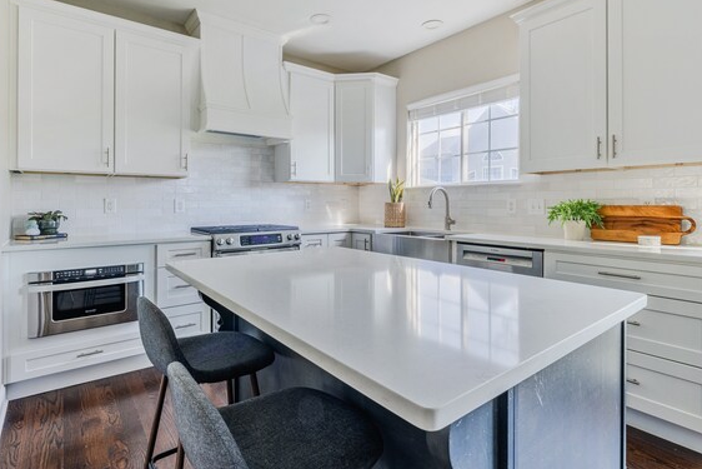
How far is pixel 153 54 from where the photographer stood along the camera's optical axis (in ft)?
10.1

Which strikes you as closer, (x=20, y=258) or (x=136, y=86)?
(x=20, y=258)

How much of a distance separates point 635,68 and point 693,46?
26 cm

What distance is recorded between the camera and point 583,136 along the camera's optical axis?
2.57 m

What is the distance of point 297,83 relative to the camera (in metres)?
3.93

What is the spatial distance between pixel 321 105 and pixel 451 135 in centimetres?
131

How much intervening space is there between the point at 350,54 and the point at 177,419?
4097mm

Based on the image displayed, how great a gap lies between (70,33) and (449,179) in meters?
3.17

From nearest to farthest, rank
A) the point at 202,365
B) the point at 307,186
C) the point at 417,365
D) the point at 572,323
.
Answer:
1. the point at 417,365
2. the point at 572,323
3. the point at 202,365
4. the point at 307,186

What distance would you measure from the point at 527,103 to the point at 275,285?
7.85 ft

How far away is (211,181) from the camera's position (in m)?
3.76

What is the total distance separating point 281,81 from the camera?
375cm

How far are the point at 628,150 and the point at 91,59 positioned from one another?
349cm

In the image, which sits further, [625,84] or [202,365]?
[625,84]

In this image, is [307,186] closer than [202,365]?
No

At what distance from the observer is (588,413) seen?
108 centimetres

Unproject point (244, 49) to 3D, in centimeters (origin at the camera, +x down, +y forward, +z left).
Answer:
(-157, 350, 91)

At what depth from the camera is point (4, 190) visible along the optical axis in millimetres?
2502

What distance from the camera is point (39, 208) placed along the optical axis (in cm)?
293

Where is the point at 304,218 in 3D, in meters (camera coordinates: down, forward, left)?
(-0.18, 4.42, 0.51)

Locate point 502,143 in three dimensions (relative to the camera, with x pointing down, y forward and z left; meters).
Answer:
(-0.76, 3.47, -1.26)

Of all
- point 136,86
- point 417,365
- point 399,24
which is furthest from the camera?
point 399,24

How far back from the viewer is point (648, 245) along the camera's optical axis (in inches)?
90.4
